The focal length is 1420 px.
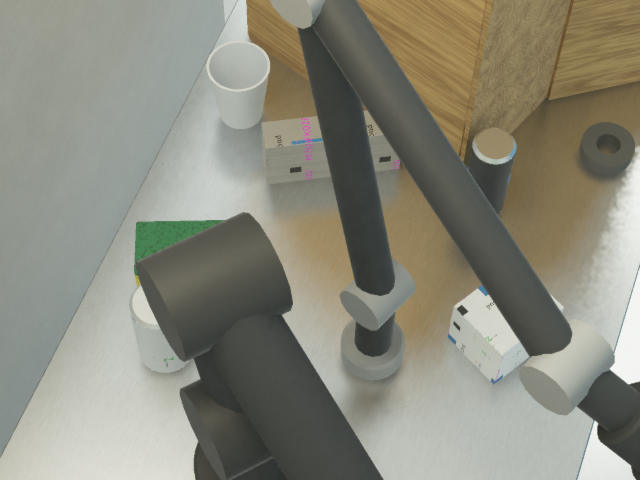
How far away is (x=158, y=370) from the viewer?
5.530 ft

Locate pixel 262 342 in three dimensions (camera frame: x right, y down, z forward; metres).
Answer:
(-0.055, 0.098, 1.351)

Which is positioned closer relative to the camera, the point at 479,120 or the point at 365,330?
the point at 365,330

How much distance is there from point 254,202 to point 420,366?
308mm

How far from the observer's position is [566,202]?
1.82 m

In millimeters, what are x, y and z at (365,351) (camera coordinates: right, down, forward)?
(53, 131, 1662)

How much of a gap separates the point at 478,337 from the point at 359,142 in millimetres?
376

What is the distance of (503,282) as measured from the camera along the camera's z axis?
4.022 feet

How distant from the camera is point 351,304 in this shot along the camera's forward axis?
1571 millimetres

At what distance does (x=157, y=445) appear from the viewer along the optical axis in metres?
1.65

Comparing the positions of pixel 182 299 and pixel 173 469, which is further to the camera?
pixel 173 469

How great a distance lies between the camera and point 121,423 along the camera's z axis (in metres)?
1.66

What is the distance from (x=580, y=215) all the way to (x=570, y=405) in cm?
62.8

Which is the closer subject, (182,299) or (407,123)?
(407,123)

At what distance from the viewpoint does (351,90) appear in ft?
4.33

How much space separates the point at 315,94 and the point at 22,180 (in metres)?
0.54

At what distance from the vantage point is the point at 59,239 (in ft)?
6.29
